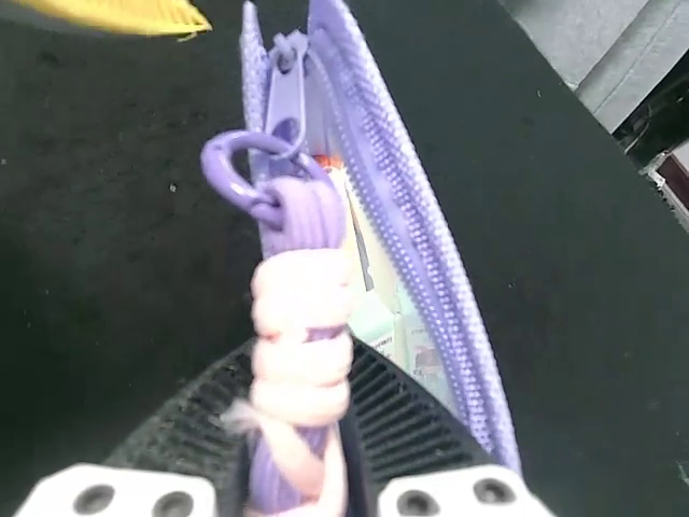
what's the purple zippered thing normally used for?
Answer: it's used for keeping small items together.
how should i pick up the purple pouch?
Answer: gently, keeping the opening facing up
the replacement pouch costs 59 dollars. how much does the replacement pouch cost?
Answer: 59 dollars
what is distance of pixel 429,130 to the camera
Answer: around 36.8 cm
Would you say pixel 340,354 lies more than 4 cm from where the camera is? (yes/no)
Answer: yes
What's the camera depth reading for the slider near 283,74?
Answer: around 13.1 cm
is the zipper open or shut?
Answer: it's open
